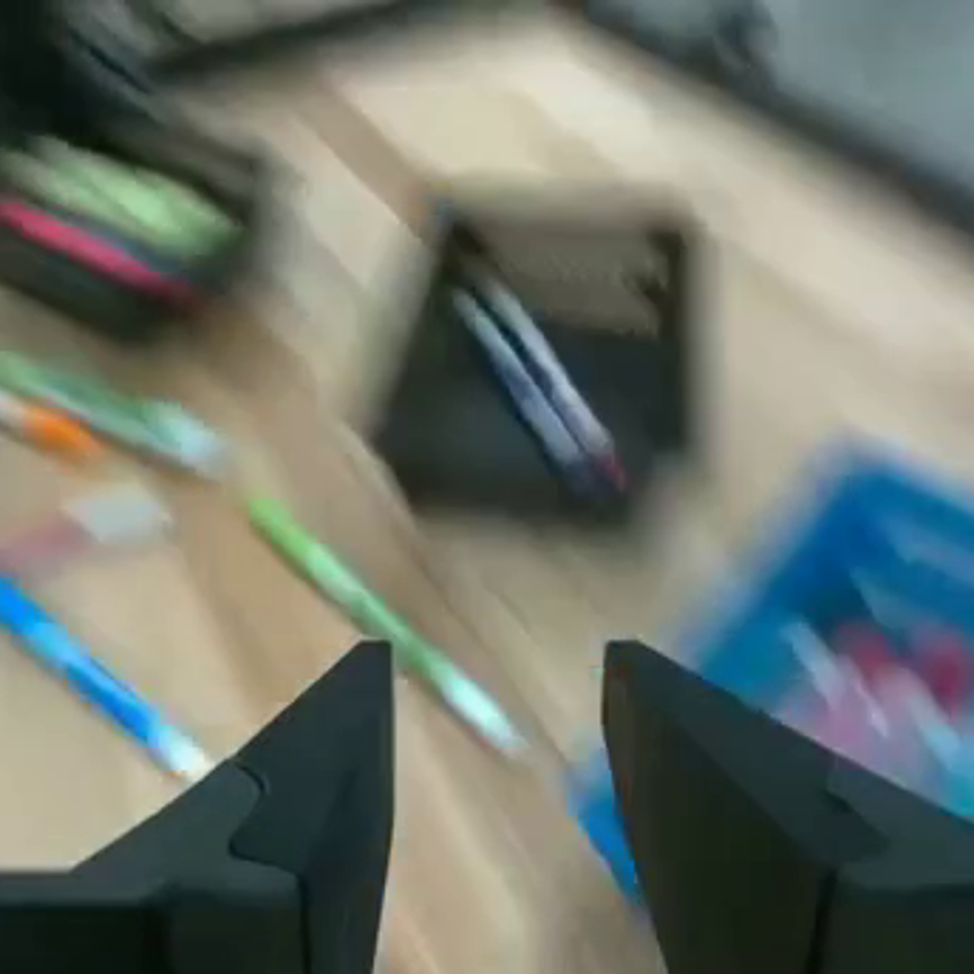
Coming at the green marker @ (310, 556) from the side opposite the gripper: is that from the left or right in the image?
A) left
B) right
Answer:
A) left
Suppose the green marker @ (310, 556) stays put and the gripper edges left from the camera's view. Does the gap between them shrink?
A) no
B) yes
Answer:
B) yes
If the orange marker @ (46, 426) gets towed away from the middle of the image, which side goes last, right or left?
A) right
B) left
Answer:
A) right
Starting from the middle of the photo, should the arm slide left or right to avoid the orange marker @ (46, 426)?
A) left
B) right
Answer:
B) right
